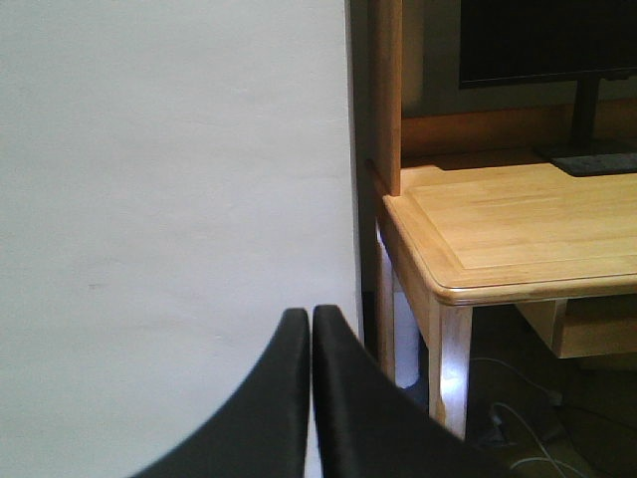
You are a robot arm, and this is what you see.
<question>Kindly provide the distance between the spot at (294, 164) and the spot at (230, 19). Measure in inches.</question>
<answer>9.1in</answer>
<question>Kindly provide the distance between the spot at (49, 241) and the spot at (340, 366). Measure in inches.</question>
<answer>33.6in</answer>
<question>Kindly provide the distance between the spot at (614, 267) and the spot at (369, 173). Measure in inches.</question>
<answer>18.5in</answer>
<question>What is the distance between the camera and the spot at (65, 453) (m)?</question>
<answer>1.002m</answer>
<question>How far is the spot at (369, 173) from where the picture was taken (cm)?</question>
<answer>94.9cm</answer>
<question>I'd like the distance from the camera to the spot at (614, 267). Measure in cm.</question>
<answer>55.9cm</answer>
